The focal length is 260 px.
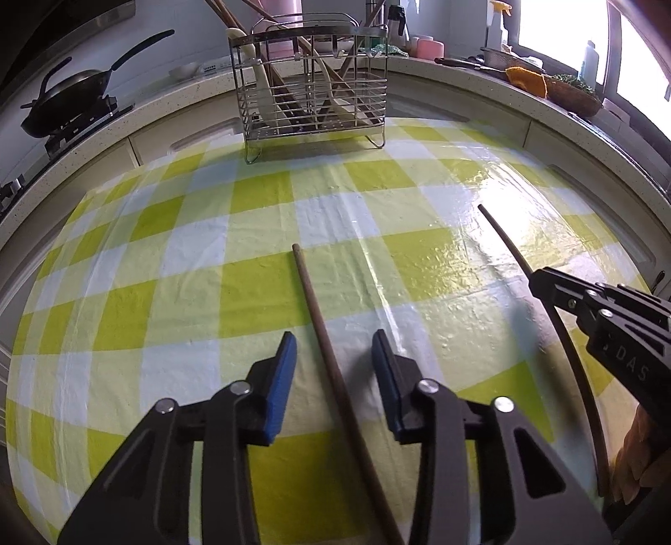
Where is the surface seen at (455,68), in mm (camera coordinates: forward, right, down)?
(359, 250, -428)

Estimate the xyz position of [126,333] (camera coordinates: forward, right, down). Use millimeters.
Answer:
(134, -145, 40)

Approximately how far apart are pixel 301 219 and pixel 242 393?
0.147 m

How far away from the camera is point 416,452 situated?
9.5cm

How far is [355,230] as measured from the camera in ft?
0.608

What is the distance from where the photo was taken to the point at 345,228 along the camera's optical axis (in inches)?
7.37

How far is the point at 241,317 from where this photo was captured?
143 mm

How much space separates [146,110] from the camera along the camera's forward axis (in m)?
0.288

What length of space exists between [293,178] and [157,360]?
19.6cm

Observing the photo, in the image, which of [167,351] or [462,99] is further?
[462,99]

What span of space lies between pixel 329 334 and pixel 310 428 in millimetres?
51

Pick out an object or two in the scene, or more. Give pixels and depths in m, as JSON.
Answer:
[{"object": "dark chopstick", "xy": [511, 247], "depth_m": 0.171}, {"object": "green-checked counter", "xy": [167, 251], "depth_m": 0.181}, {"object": "brown chopstick", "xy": [323, 335], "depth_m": 0.133}]

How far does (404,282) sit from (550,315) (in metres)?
0.105

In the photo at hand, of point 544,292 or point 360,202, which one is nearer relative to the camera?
point 544,292

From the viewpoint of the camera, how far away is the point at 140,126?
0.982ft

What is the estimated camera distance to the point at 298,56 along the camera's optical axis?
0.170 m

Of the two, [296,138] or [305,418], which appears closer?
[305,418]

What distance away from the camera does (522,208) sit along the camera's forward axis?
0.211 m
